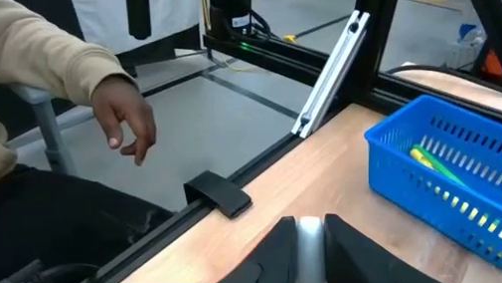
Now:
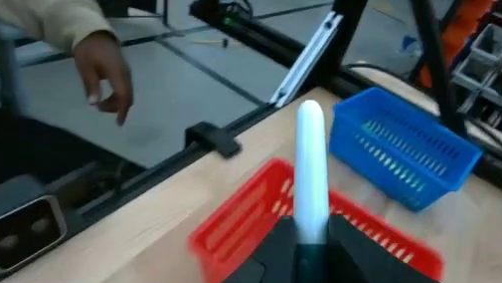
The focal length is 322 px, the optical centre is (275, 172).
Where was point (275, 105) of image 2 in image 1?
[299, 135]
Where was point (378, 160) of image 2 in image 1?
[440, 200]
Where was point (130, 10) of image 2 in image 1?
[177, 51]
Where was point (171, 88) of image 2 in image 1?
[218, 119]
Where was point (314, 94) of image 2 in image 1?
[347, 113]
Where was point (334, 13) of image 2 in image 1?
[358, 12]
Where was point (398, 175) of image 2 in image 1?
[475, 221]
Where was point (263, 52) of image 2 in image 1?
[285, 72]
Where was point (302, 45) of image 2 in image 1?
[328, 56]
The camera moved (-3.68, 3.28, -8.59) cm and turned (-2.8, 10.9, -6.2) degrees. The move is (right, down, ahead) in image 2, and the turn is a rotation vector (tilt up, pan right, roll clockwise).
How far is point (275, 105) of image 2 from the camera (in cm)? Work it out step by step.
In image 1: (299, 135)
Lens distortion: small
With the camera's turn undone = (299, 135) rotated by (2.8, -10.9, 6.2) degrees = (242, 118)
Parallax in x = 242 − 275 = -33 px
Pixels from centre = 242 − 275 = -33 px
Depth = (focal length × move right − pixels from centre × move ahead) ÷ parallax = (322 × (-3.68) − (-33) × (-8.59)) ÷ (-33) = (-1184.96 − 283.47) ÷ (-33) = -1468.43 ÷ (-33) = 44.5 cm
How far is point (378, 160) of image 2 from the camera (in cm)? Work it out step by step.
In image 1: (440, 200)
Lens distortion: small
With the camera's turn undone = (440, 200) rotated by (2.8, -10.9, 6.2) degrees = (366, 196)
Parallax in y = 196 − 160 = 36 px
Pixels from centre = 196 − 172 = 24 px
Depth = (focal length × move down − pixels from centre × move ahead) ÷ parallax = (322 × 3.28 − 24 × (-8.59)) ÷ 36 = (1056.16 − (-206.16)) ÷ 36 = 1262.32 ÷ 36 = 35.1 cm
